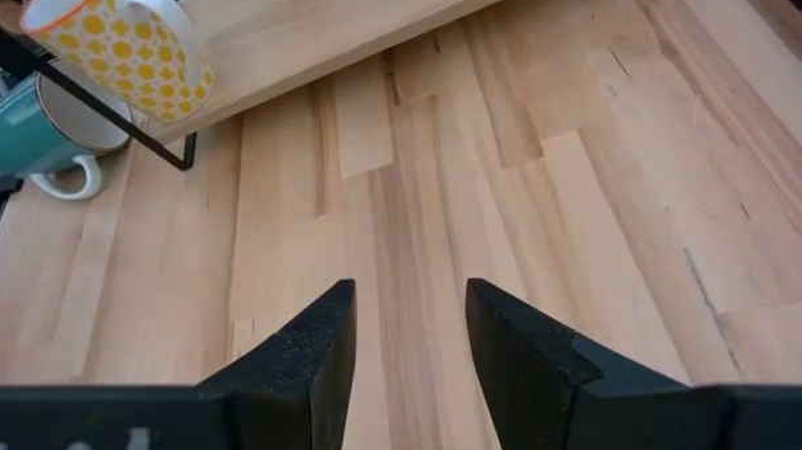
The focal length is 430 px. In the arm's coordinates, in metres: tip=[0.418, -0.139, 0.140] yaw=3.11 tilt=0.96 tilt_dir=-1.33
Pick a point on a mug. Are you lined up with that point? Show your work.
Mug: pixel (41, 134)
Going straight down, the gripper lands at: (494, 389)
Gap right in the picture: about -0.367 m
Gap up in the picture: about 0.232 m
Picture right, in the arm's axes = (cos(yaw), sin(yaw)) = (cos(3.11), sin(3.11)) = (-1.000, 0.032)
Picture up, in the arm's axes = (-sin(yaw), cos(yaw)) = (-0.032, -1.000)
Move = gap right * picture right + gap up * picture up = -0.367 * (-1.000, 0.032) + 0.232 * (-0.032, -1.000) = (0.360, -0.244) m
Goal = tip + move = (0.418, -0.139) + (0.360, -0.244) = (0.778, -0.383) m
Length of the move = sqrt(0.360^2 + (-0.244)^2) = 0.435 m
Lined up (within 0.02 m)? 0.435 >= 0.02, so no
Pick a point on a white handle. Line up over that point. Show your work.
White handle: pixel (85, 160)
Going straight down, the gripper lands at: (494, 389)
Gap right in the picture: about -0.356 m
Gap up in the picture: about 0.227 m
Picture right, in the arm's axes = (cos(yaw), sin(yaw)) = (cos(3.11), sin(3.11)) = (-1.000, 0.032)
Picture up, in the arm's axes = (-sin(yaw), cos(yaw)) = (-0.032, -1.000)
Move = gap right * picture right + gap up * picture up = -0.356 * (-1.000, 0.032) + 0.227 * (-0.032, -1.000) = (0.349, -0.238) m
Goal = tip + move = (0.418, -0.139) + (0.349, -0.238) = (0.767, -0.377) m
Length of the move = sqrt(0.349^2 + (-0.238)^2) = 0.422 m
Lined up before moving (within 0.02 m)? 0.422 >= 0.02, so no
